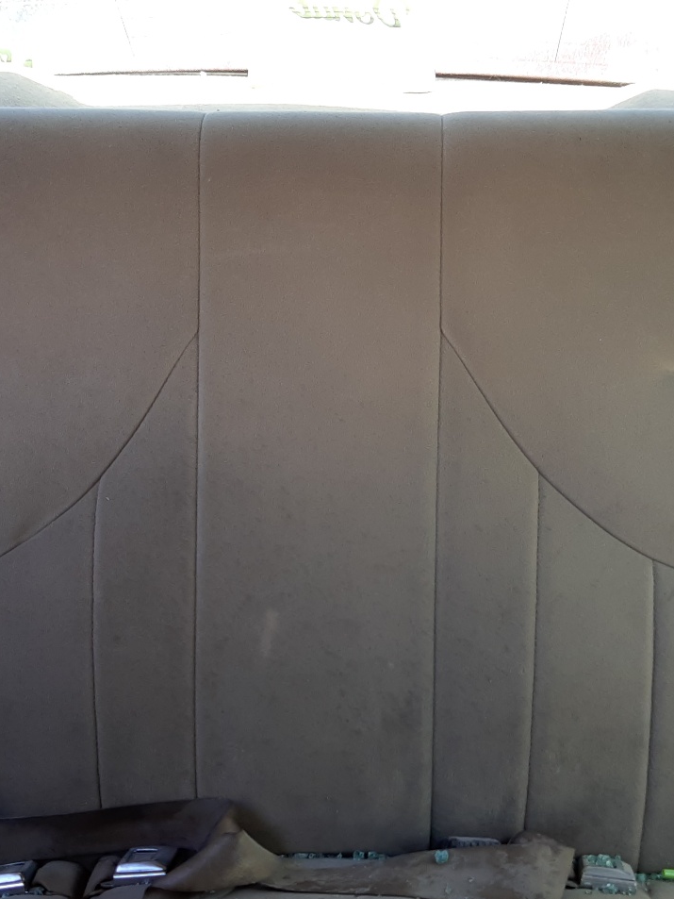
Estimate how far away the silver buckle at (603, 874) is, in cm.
95.0
